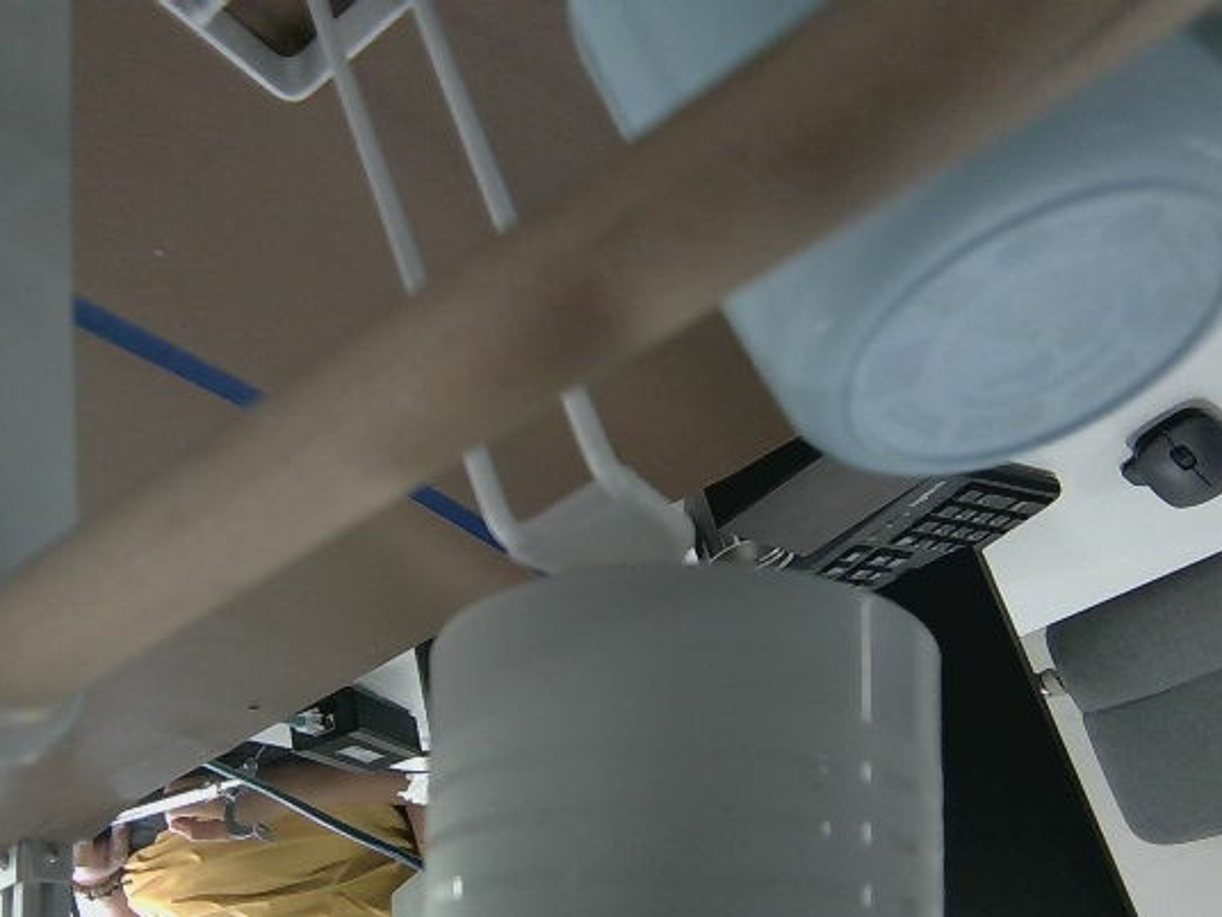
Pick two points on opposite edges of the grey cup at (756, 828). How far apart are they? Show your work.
Real span ≈ 5.9 cm
Edge pixels: (429, 828), (942, 828)
Span in pixels = 942 − 429 = 513 px
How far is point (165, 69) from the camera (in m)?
0.234
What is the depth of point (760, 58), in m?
0.070
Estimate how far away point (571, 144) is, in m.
0.278
